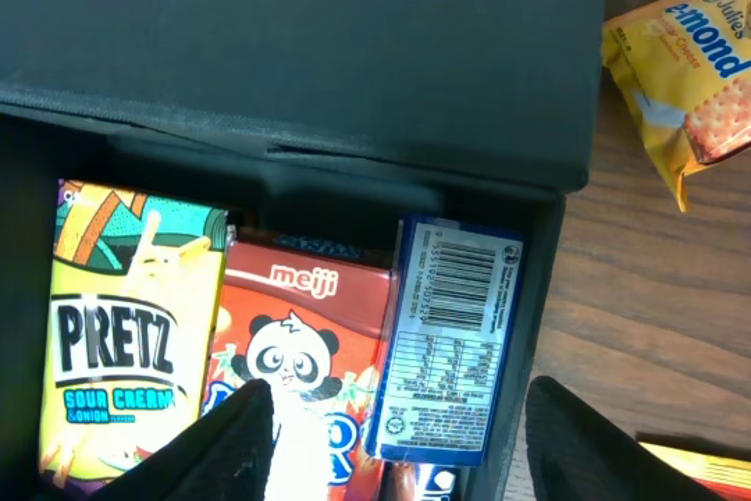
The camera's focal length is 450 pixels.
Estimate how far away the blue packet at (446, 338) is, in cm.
13.8
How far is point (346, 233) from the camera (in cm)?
19.5
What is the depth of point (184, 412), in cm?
18.0
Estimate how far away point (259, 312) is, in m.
0.156
